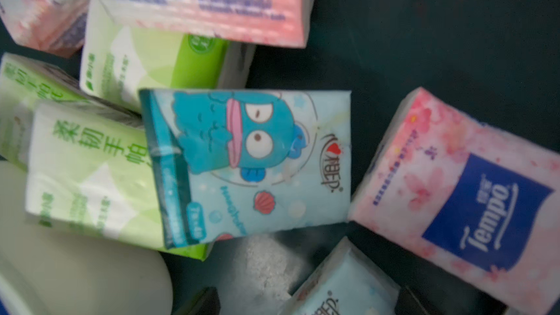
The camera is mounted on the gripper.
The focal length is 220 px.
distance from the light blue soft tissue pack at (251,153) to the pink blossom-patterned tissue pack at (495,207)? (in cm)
approx. 8.5 centimetres
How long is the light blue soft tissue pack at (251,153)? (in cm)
approx. 7.1 centimetres
